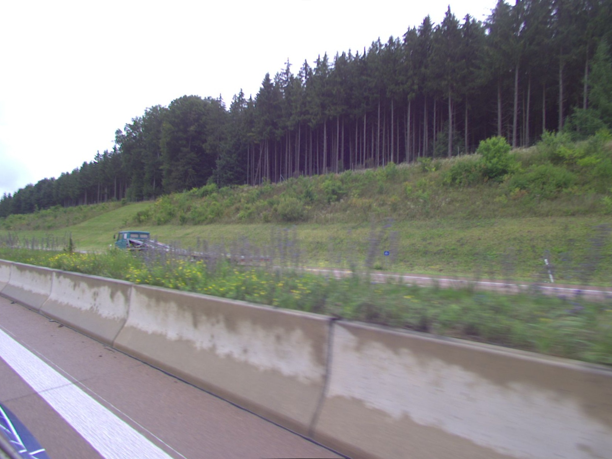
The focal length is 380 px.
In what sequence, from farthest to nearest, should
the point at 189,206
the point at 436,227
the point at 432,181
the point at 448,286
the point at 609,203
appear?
the point at 189,206, the point at 432,181, the point at 436,227, the point at 609,203, the point at 448,286

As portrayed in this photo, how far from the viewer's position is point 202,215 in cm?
5962

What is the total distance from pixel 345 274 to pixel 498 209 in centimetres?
2892

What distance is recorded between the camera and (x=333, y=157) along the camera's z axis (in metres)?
78.2

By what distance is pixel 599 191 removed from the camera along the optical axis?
1080 inches

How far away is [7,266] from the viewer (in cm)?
1006

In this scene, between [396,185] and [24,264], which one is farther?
[396,185]

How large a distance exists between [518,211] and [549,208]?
6.70ft

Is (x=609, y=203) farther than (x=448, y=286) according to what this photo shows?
Yes

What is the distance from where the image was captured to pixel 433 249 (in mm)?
27253

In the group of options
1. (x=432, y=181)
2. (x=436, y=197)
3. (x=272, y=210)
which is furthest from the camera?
(x=272, y=210)

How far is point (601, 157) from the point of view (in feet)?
99.5

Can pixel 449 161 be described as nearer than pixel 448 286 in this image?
No

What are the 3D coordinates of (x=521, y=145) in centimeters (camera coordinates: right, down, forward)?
(2777, -1052, 4880)

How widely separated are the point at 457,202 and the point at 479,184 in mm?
3672

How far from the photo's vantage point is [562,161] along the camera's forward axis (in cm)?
3409

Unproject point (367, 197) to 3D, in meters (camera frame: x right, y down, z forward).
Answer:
(6.92, -3.49, 43.05)

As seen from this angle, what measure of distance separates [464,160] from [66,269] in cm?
4315

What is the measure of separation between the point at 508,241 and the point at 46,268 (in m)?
25.4

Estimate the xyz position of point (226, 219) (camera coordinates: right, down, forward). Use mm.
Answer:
(-11290, -1395, 54450)

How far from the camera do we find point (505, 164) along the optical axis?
114ft

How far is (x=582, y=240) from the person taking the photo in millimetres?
22546

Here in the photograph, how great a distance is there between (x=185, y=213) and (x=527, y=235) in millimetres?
56333
